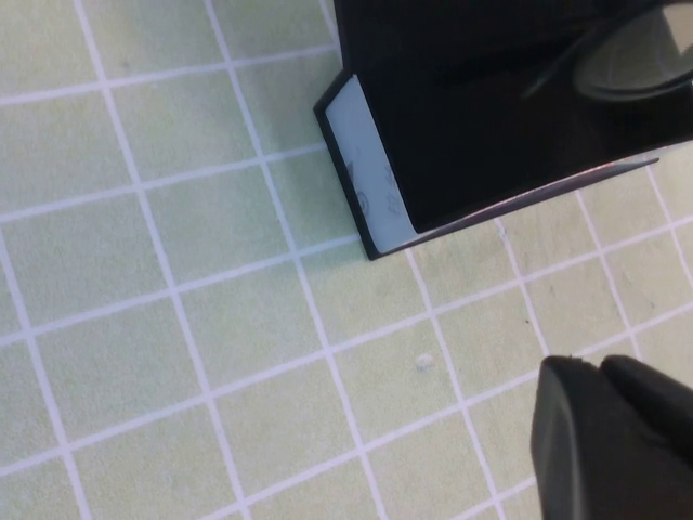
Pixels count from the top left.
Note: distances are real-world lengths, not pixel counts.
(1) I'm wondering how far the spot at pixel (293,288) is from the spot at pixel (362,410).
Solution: Straight line: 5.3 cm.
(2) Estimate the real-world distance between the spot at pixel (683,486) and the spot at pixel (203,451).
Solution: The distance is about 18.3 cm.
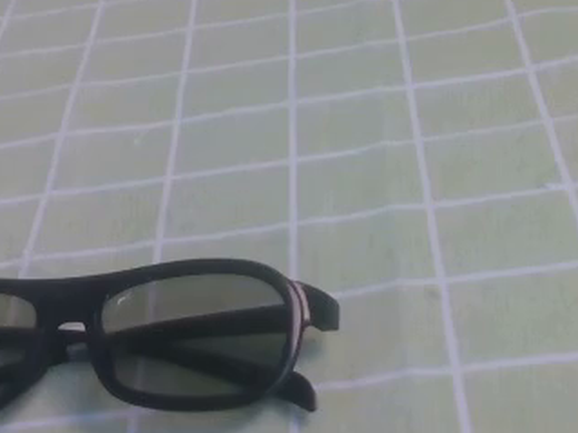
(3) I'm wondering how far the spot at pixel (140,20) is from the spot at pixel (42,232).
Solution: Straight line: 17.1 cm.
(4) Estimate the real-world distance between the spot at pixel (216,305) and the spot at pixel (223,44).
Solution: The distance is about 20.1 cm.
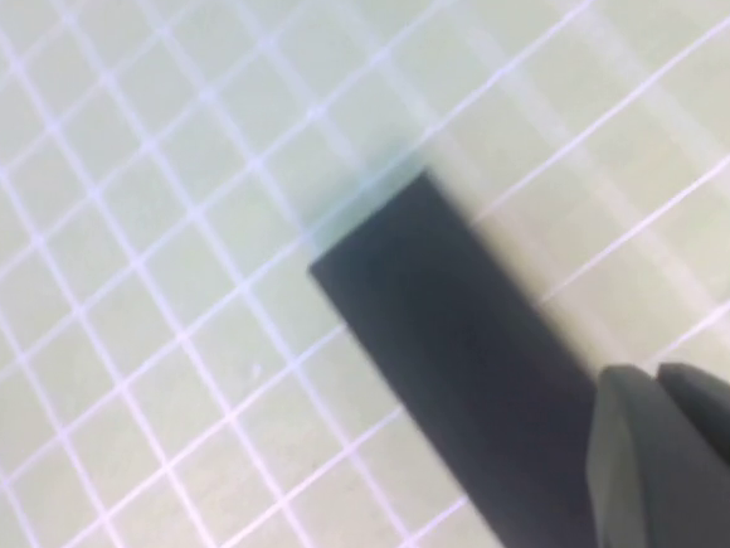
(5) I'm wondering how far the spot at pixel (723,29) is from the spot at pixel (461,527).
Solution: Straight line: 26.2 cm.
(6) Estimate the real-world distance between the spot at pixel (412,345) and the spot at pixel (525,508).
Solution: The distance is about 8.1 cm.
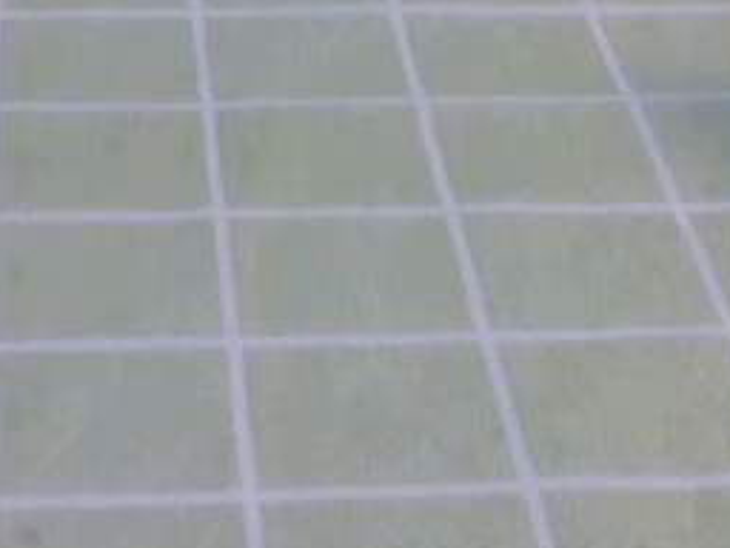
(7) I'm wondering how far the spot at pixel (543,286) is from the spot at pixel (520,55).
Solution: Straight line: 8.6 cm.
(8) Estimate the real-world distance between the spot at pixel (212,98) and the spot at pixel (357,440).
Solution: The distance is about 11.3 cm.
